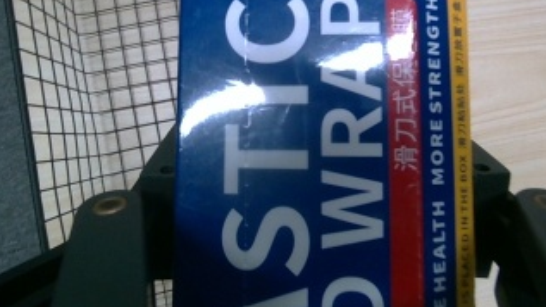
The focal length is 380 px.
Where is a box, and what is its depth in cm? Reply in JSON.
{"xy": [324, 188], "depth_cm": 6.8}
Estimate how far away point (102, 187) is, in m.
0.23
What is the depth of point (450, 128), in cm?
6.9
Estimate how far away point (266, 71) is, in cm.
7.0
